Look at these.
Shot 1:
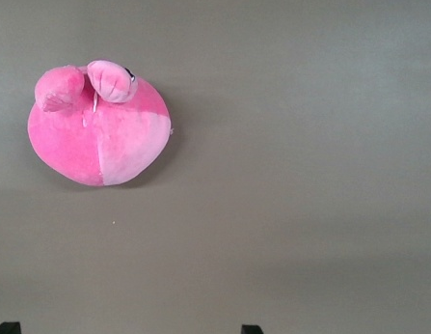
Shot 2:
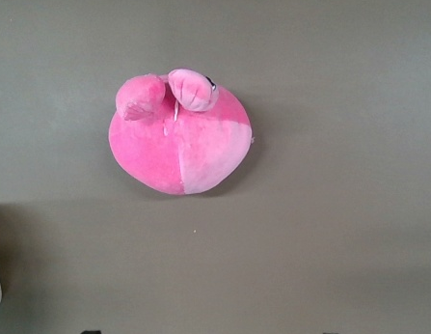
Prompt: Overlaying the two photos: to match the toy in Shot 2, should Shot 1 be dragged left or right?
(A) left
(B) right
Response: B

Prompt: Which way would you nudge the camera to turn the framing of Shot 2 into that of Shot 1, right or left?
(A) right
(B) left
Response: A

